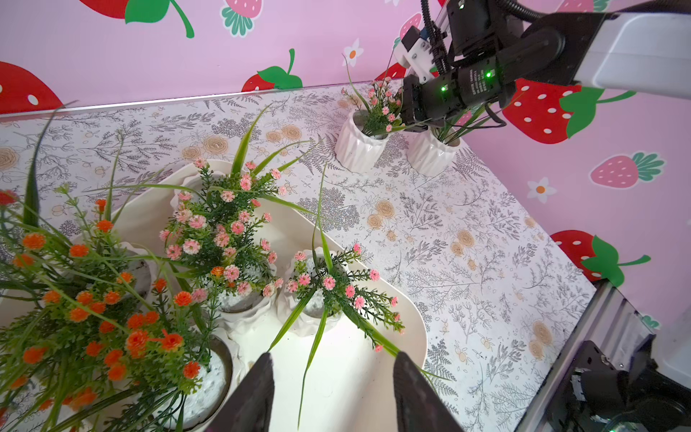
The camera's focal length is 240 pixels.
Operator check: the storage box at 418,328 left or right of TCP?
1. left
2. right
2
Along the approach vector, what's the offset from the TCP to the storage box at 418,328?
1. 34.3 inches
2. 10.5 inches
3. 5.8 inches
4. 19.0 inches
3
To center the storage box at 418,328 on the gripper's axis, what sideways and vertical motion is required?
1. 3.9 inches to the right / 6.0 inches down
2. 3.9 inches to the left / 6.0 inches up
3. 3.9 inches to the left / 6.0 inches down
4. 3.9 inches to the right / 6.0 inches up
1
